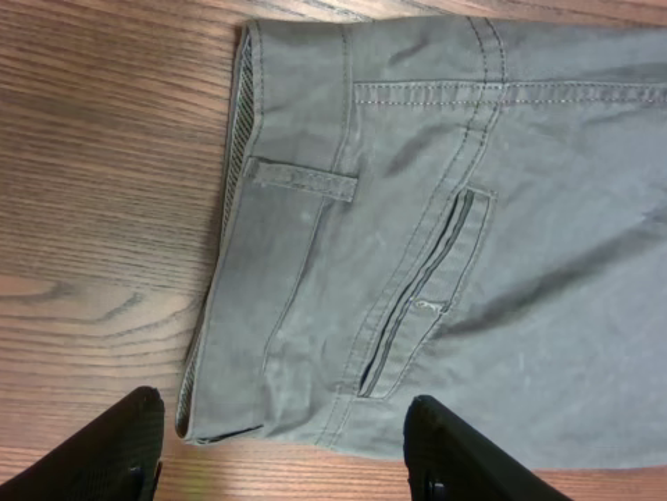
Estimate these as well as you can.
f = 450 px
<question>How far are the gripper fingertips from the slit back pocket at (425, 301)?</question>
<answer>It's 183 millimetres.</answer>
